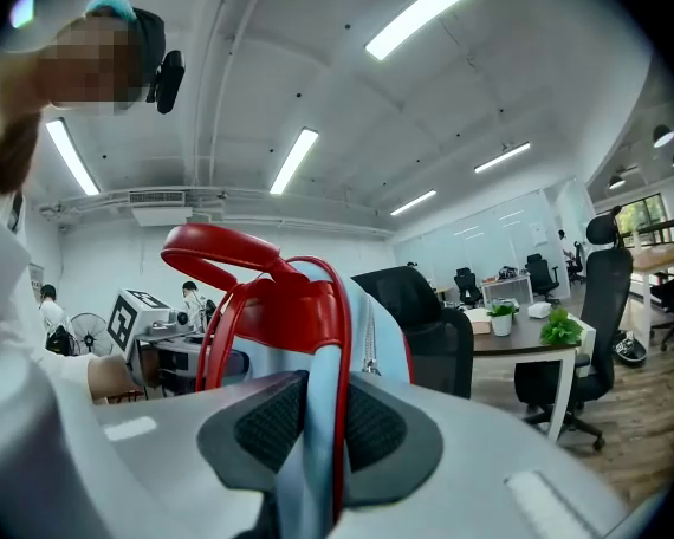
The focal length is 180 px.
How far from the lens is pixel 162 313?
0.18m

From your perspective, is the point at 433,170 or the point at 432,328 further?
the point at 433,170

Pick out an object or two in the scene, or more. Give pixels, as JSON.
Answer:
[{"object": "bag", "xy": [316, 429]}]

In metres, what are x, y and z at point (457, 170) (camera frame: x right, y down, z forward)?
(3.226, -2.666, 4.068)

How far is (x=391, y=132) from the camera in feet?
9.53

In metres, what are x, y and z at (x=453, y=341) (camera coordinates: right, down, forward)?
(0.320, 0.188, 0.421)

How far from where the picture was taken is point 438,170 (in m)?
4.02

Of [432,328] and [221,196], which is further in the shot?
[221,196]

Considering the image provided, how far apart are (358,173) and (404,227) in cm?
245.8

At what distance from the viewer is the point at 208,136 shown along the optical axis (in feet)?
5.95

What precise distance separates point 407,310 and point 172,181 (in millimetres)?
3881

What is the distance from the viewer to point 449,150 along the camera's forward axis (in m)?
3.33

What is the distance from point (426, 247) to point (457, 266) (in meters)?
1.05

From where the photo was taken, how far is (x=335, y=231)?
185.29 inches

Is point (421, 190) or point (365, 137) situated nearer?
point (365, 137)

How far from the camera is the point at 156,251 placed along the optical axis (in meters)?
2.35

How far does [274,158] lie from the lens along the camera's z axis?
2892 mm

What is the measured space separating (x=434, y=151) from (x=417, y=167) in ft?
1.78
